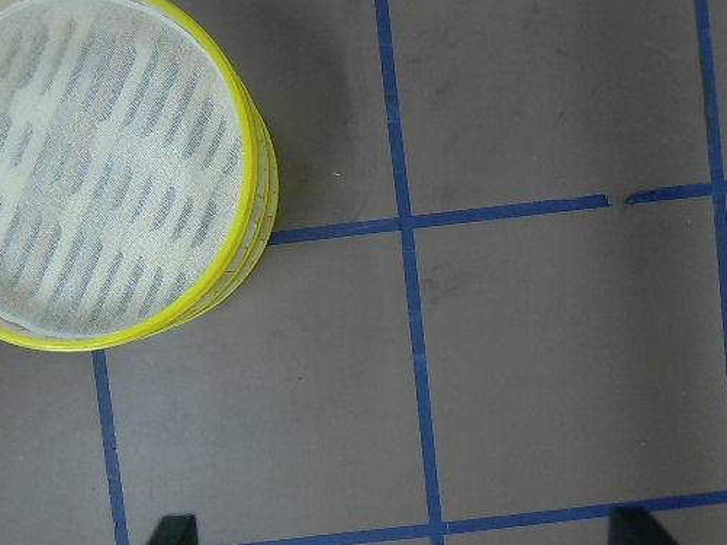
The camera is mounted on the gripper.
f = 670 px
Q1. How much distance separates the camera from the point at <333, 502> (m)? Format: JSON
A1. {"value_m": 0.518}

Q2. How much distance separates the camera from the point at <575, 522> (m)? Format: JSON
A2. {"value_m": 0.521}

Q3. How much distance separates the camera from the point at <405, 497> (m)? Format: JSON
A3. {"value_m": 0.518}

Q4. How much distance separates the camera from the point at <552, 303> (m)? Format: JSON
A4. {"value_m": 0.511}

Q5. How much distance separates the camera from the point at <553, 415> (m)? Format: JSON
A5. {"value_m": 0.516}

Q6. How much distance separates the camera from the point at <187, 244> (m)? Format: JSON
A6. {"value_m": 0.417}

